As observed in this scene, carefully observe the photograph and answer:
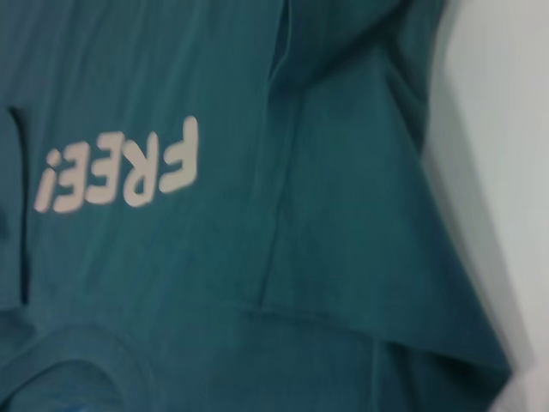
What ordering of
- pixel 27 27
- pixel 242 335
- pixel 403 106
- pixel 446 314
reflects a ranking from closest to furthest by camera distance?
1. pixel 446 314
2. pixel 403 106
3. pixel 242 335
4. pixel 27 27

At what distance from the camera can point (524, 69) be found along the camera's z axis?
22.6 centimetres

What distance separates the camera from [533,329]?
0.203 metres

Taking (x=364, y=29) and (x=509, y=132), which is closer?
(x=509, y=132)

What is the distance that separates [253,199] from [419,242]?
104 mm

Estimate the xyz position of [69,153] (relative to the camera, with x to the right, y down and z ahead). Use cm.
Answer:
(-16.9, -4.4, 42.0)

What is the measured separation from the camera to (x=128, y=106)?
1.276ft

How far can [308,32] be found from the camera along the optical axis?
0.253 metres

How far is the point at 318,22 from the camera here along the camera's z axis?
253 mm

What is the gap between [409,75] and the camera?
25.3cm

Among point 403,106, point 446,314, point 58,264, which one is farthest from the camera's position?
point 58,264

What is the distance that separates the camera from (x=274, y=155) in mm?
297

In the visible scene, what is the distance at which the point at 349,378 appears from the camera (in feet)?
0.782

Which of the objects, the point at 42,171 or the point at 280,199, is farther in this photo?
the point at 42,171

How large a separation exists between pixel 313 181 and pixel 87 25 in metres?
0.286

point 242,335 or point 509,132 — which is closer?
point 509,132

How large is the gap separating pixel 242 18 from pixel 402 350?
0.749 feet

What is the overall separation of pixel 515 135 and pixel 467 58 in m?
0.045

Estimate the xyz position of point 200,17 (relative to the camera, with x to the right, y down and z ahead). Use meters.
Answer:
(-0.055, -0.132, 0.362)

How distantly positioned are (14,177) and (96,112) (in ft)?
0.365

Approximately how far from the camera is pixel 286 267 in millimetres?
274

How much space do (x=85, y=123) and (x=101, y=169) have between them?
0.052 metres

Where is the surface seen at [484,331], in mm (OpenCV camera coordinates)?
(81, 49, 208)
